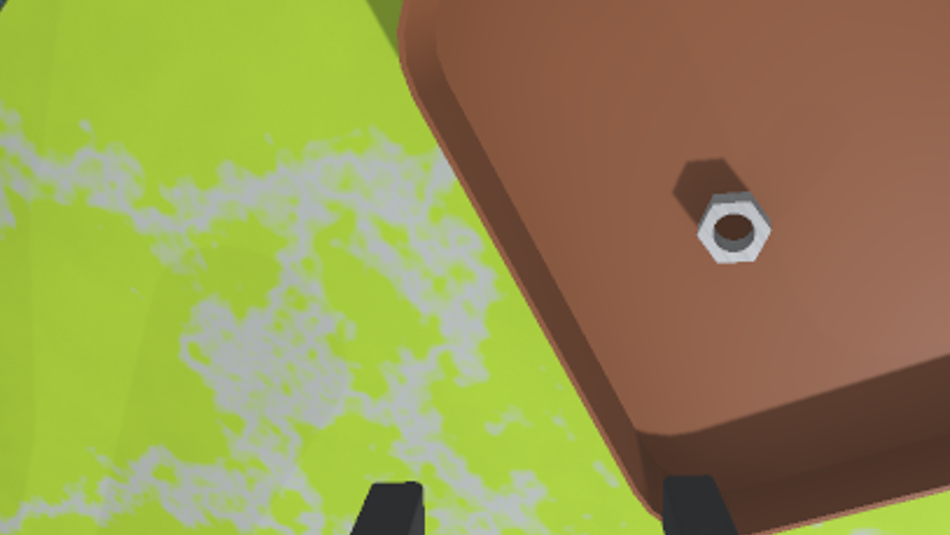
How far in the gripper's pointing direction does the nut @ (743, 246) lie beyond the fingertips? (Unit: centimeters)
9.8 cm.

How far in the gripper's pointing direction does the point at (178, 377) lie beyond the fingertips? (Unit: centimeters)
17.4 cm.

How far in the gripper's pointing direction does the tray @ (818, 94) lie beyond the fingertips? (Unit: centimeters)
9.3 cm.

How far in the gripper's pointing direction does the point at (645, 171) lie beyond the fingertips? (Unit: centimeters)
10.9 cm.

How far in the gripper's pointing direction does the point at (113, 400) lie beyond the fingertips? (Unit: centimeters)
18.5 cm.

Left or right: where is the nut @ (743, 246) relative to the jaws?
Right.

